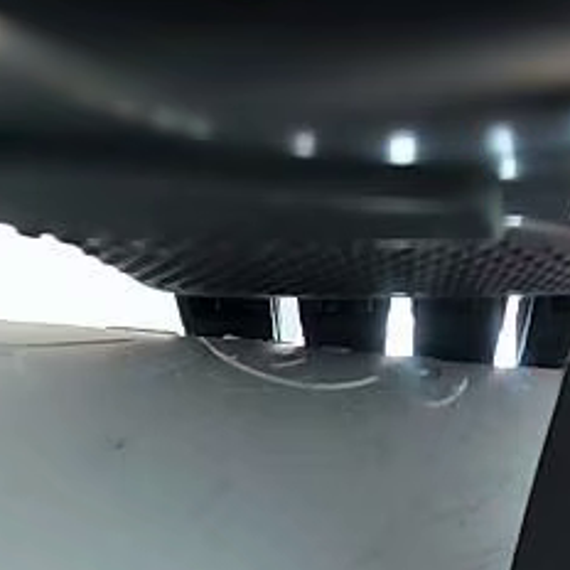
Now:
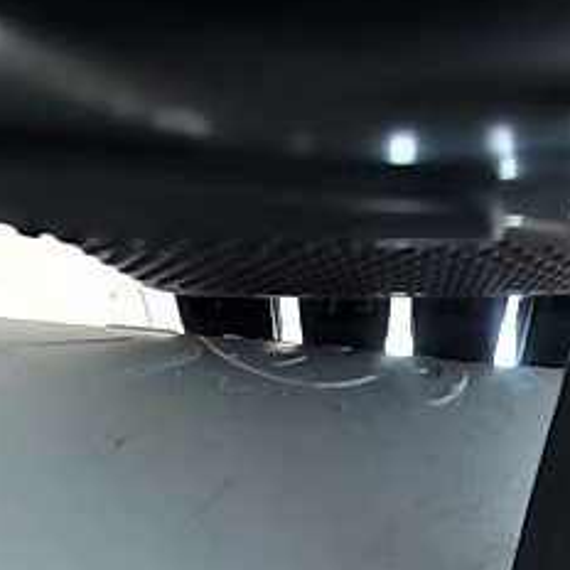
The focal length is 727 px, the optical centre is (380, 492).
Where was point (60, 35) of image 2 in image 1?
on the gripper
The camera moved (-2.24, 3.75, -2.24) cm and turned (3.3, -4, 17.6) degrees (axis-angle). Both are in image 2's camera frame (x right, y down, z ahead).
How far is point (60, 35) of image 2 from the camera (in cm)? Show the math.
Match in image 1: it moves with the camera, so can't triangulate
Depth by eye ≈ 4.3 cm
